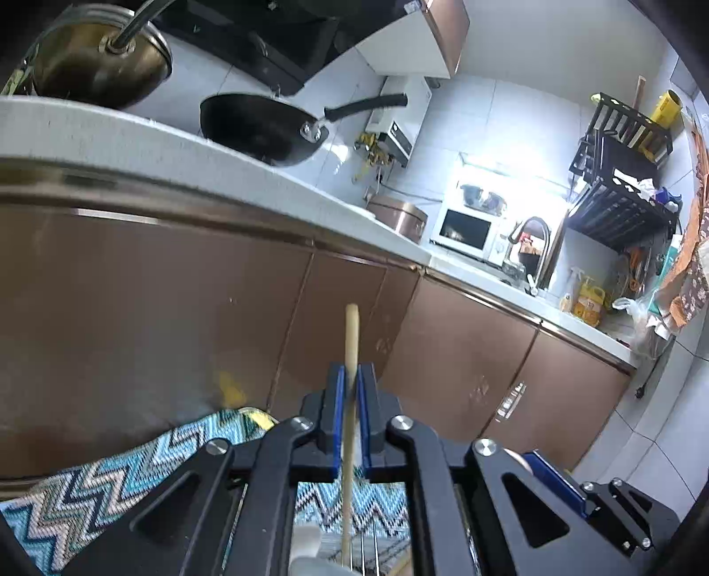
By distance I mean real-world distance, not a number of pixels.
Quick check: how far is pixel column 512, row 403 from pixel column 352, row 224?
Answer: Straight line: 80.0 cm.
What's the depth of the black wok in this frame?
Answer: 43.7 cm from the camera.
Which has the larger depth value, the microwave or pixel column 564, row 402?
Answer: The microwave sits farther back.
